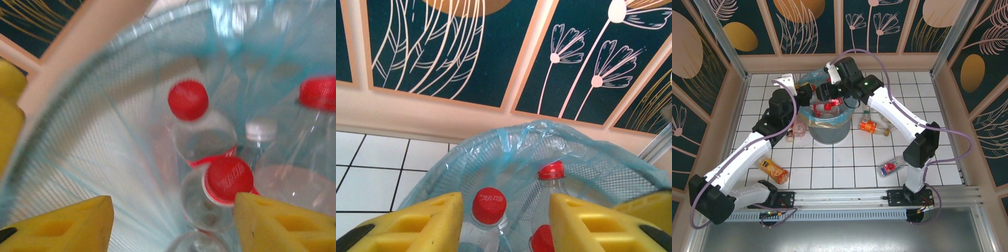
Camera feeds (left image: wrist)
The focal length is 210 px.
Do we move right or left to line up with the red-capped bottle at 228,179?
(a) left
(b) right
(b)
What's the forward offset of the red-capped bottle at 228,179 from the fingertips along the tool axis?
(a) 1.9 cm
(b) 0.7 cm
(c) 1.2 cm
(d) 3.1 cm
(d)
